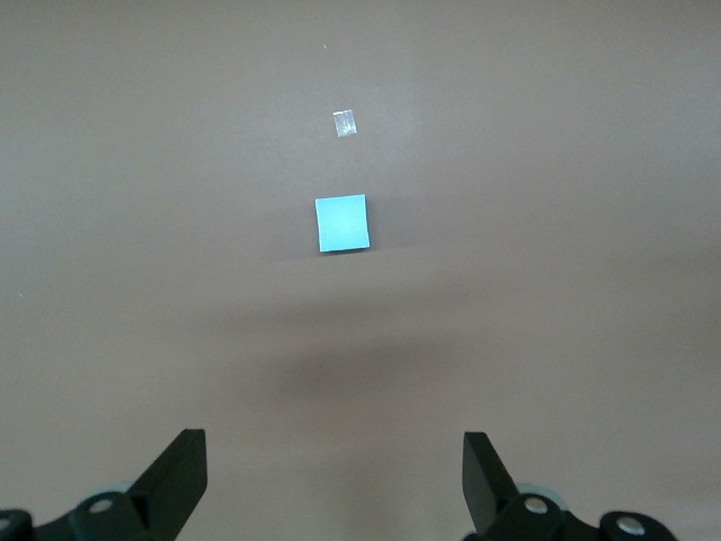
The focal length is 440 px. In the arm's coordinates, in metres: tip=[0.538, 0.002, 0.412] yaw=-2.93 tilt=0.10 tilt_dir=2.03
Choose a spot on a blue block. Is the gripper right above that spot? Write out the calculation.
Blue block: at (341, 214)
Going straight down, the gripper lands at: (347, 263)
Error right in the picture ≈ -0.006 m
Error up in the picture ≈ 0.064 m
Picture right, in the arm's axes = (cos(yaw), sin(yaw)) = (cos(-2.93), sin(-2.93)) = (-0.978, -0.210)
Picture up, in the arm's axes = (-sin(yaw), cos(yaw)) = (0.210, -0.978)
Move = error right · picture right + error up · picture up = -0.006 · (-0.978, -0.210) + 0.064 · (0.210, -0.978) = (0.019, -0.061) m
Target = tip + move = (0.538, 0.002) + (0.019, -0.061) = (0.557, -0.059) m
Distance to move = √(0.019² + (-0.061)²) = 0.064 m
Lined up (within 0.02 m)? 0.064 ≥ 0.02, so no
